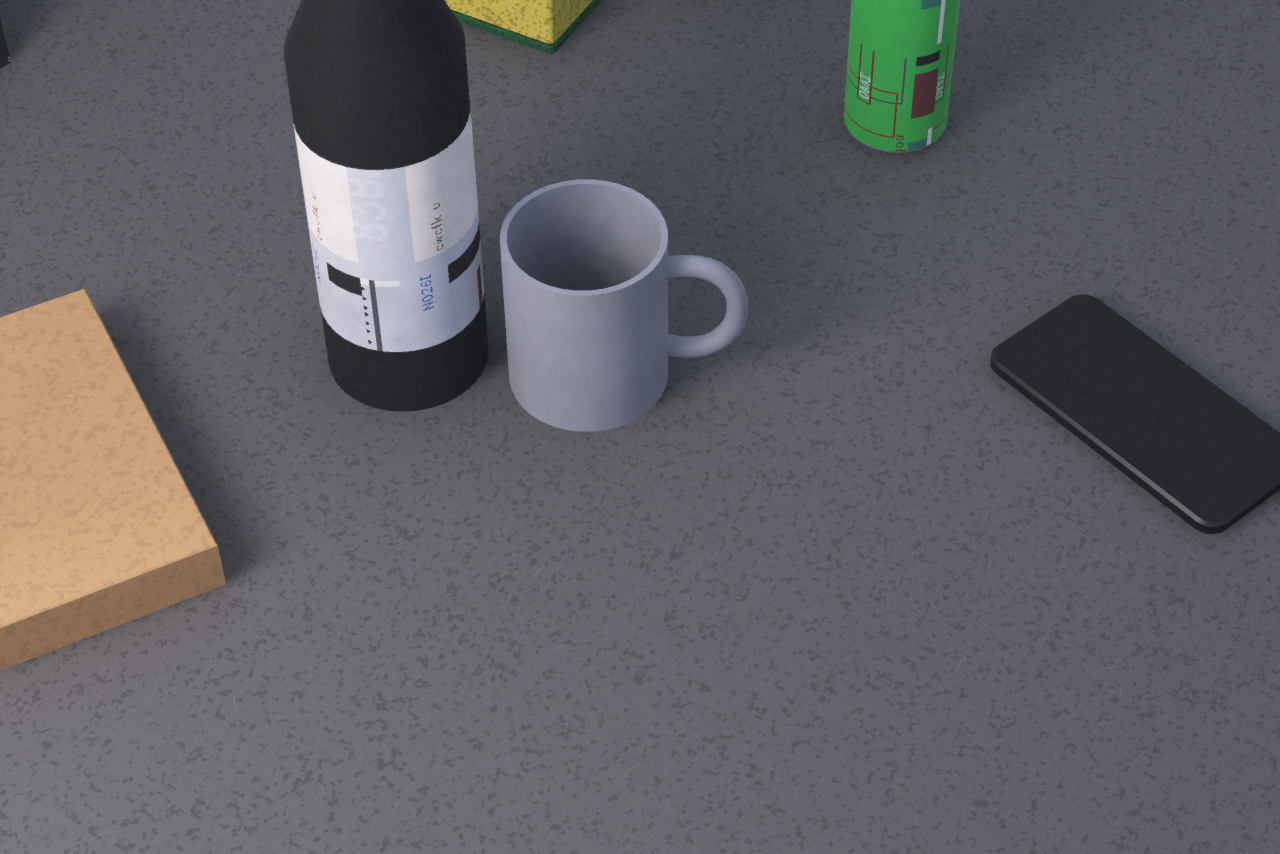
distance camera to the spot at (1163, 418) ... 114.1 cm
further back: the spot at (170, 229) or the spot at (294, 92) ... the spot at (170, 229)
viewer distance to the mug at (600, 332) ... 110.2 cm
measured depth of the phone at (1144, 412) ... 114.4 cm
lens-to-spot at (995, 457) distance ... 113.7 cm
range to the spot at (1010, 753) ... 102.8 cm
